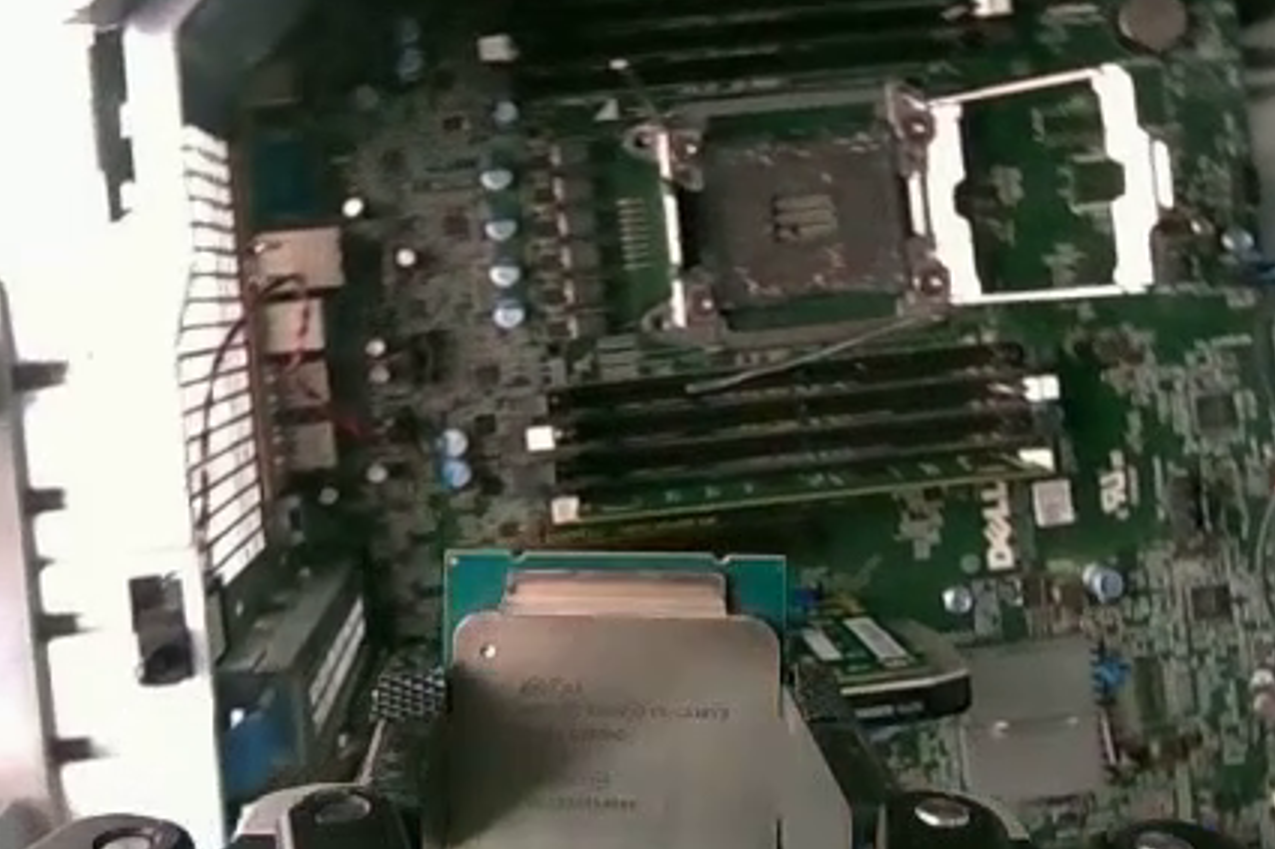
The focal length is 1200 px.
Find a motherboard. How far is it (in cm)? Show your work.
Position in the image: (826, 244)
Edge pixels: (283, 423), (1256, 367)
Span in pixels = √((1256 − 283)² + (423 − 367)²) = 975 px
Real span ≈ 29.7 cm
Depth = focal length × real span / span in pixels = 1200 × 29.7 / 975 = 36.6 cm
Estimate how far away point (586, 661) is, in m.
0.152
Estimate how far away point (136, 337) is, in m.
0.212
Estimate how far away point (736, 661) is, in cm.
15.1
